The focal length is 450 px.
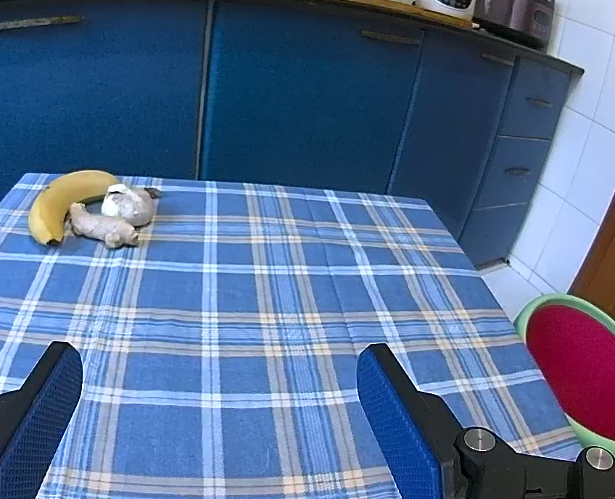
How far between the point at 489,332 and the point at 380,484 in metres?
0.207

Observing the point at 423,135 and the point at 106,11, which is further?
the point at 423,135

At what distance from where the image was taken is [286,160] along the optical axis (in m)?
0.854

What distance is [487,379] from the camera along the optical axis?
0.354 m

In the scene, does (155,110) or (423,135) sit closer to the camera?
(155,110)

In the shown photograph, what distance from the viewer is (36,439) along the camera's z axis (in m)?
0.074

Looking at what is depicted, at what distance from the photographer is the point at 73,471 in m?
0.215

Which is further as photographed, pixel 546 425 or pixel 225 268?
pixel 225 268

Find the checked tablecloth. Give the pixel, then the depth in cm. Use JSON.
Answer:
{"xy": [234, 315], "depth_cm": 36.4}

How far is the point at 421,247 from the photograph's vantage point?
51.6 centimetres

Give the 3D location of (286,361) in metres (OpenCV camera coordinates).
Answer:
(-0.014, 0.085, 0.332)

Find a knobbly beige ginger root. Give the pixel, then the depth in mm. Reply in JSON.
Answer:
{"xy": [104, 228], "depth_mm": 400}

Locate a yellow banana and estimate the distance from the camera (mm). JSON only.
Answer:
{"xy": [60, 203], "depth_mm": 407}

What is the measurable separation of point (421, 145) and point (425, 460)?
102.2 centimetres

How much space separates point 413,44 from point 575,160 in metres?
0.851

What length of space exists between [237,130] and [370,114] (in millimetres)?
297

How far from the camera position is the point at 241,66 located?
69.8 cm

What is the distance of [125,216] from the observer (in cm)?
42.2

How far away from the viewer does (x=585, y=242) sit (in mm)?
1340

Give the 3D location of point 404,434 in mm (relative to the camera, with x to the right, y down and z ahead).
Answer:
(22, 39, 89)
